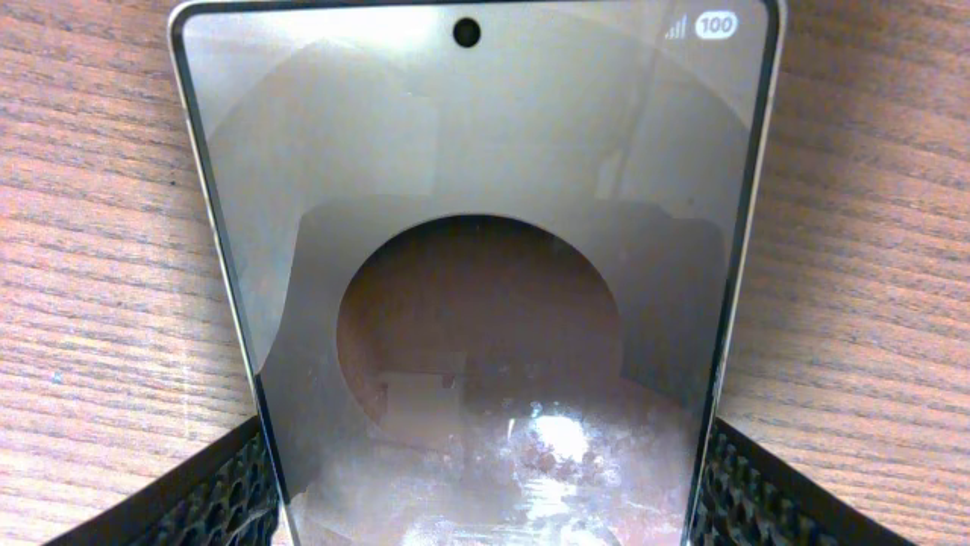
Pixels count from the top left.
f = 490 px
the phone @ (x=479, y=160) in-plane TCP correction: 0 millimeters to the left, 56 millimeters up.
the phone @ (x=479, y=160) camera range: 71 millimeters.
